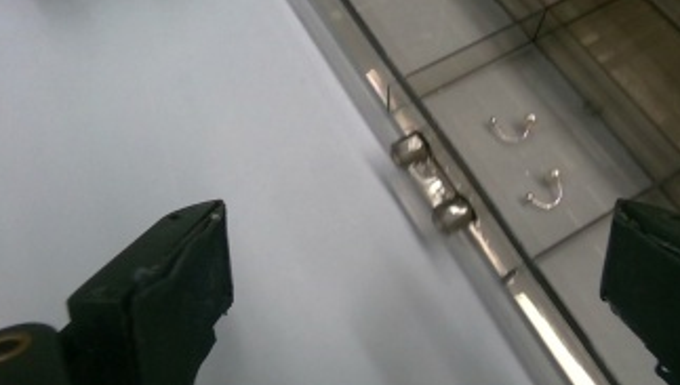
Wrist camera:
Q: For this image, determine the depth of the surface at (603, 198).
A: 15.0 centimeters.
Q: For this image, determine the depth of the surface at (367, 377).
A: 13.5 centimeters.
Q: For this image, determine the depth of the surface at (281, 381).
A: 13.6 centimeters.
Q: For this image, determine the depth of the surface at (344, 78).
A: 17.7 centimeters.
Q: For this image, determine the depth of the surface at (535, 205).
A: 15.1 centimeters.
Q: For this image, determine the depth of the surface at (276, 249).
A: 15.2 centimeters.
